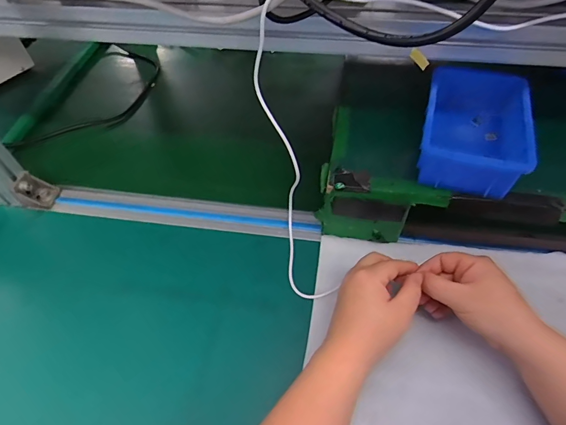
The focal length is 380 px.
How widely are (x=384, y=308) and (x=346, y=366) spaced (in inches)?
2.39

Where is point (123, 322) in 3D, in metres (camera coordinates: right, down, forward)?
(-0.194, 0.134, 0.464)

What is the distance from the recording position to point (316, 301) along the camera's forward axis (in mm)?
432

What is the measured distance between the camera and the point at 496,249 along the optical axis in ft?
1.516

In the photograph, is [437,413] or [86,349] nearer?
[437,413]

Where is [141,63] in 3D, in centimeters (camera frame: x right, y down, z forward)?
(-27.5, -28.9, 73.9)

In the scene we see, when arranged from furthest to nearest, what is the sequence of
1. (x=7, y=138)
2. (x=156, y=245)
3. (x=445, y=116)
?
(x=7, y=138), (x=156, y=245), (x=445, y=116)

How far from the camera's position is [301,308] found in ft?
1.427

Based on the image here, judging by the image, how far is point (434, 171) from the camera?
376mm

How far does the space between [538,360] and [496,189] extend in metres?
0.156

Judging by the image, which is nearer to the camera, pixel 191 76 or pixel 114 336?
pixel 114 336

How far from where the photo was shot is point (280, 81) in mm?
828

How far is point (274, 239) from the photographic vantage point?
491mm

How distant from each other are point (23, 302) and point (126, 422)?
199 mm

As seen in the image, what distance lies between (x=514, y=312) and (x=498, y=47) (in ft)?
0.876

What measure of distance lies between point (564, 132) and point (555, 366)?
32.7 centimetres

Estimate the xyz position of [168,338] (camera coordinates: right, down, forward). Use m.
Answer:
(-0.137, 0.150, 0.454)

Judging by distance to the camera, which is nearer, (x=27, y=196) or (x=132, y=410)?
(x=132, y=410)

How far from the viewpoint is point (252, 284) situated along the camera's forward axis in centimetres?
46.5

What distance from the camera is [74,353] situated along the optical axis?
438 millimetres

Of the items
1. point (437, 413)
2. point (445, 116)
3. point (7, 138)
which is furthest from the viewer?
point (7, 138)

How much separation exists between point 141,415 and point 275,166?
0.340 metres

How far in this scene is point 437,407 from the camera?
36.8 cm
